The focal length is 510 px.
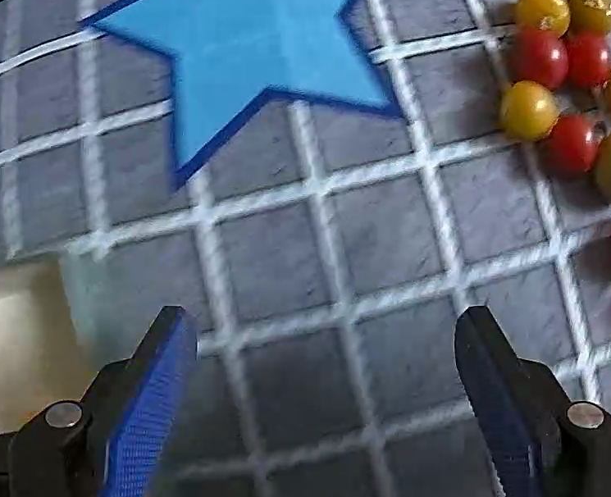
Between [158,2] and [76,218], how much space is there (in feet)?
0.297

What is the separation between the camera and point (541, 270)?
0.160 metres

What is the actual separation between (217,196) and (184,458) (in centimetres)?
9.0

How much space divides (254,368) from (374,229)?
0.197 feet

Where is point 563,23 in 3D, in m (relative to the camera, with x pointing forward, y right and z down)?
(0.155, 0.095, -0.080)

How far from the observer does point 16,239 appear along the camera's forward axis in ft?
0.560

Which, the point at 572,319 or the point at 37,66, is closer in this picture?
the point at 572,319

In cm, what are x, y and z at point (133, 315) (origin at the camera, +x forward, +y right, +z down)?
(16.5, -5.8, 2.4)

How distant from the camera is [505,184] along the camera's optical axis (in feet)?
0.538

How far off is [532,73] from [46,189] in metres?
0.181

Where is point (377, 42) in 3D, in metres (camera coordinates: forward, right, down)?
(0.173, 0.026, -0.075)

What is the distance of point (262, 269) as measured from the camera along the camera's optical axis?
0.165m

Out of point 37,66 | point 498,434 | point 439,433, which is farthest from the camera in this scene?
point 37,66

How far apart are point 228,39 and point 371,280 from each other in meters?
0.101

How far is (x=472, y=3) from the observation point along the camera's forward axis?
17.2cm

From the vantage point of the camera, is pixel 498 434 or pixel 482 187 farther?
pixel 482 187

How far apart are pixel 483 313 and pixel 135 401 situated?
73 mm

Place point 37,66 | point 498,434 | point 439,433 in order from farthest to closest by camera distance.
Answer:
point 37,66 > point 439,433 > point 498,434

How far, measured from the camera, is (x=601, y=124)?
164 millimetres

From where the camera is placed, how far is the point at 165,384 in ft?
0.328

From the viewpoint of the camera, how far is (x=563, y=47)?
0.499 feet

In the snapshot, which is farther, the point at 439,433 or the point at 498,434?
the point at 439,433

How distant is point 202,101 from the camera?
0.173 meters
